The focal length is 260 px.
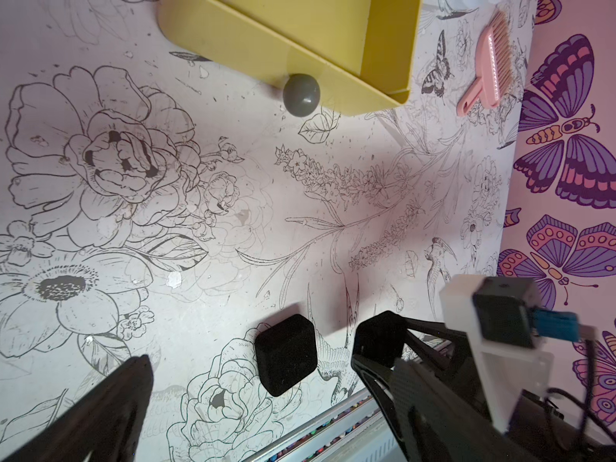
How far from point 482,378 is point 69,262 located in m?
0.267

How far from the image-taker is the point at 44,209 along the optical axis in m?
0.131

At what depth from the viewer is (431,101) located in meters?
0.377

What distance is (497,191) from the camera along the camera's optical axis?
59.1cm

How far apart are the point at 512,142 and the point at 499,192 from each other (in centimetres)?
10.3

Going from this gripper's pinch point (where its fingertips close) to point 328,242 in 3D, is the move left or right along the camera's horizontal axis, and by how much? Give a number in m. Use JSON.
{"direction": "right", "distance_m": 0.033}

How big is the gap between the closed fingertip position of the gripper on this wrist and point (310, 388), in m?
0.237

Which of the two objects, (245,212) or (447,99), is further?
(447,99)

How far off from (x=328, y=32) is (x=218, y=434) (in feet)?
1.173

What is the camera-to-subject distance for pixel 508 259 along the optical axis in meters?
0.688

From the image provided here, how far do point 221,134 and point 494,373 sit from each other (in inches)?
9.49

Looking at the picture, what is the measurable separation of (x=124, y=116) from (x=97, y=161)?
0.105ft

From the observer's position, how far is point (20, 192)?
4.87 inches

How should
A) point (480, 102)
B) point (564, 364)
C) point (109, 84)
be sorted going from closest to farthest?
point (109, 84) → point (480, 102) → point (564, 364)

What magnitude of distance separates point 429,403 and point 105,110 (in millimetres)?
208

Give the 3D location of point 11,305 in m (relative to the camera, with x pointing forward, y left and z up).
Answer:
(0.127, 0.170, -0.040)

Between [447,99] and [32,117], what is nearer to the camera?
[32,117]

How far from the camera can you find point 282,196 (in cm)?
23.8

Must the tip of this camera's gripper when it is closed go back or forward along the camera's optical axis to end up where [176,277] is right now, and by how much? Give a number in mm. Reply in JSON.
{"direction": "forward", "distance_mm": 90}

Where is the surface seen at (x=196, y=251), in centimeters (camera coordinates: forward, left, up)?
(19.3, 8.8, -1.5)

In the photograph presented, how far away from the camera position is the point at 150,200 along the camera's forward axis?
6.56 inches

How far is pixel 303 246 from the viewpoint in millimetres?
264

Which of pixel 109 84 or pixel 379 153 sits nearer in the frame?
pixel 109 84

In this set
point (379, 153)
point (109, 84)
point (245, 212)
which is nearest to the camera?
point (109, 84)

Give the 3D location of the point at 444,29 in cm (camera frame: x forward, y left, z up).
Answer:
(37.2, -17.9, 25.3)

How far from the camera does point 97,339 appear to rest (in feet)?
0.517

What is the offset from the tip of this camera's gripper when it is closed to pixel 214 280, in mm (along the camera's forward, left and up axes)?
(111, 65, 11)
